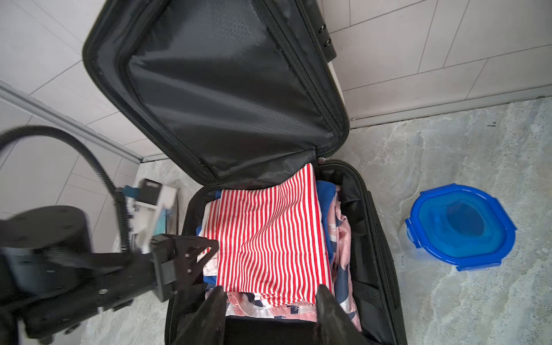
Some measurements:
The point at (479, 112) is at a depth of 36.8 centimeters.
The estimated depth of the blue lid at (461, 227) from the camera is 21.7 centimeters.
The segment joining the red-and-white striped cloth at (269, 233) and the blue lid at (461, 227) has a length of 25.8 centimeters.
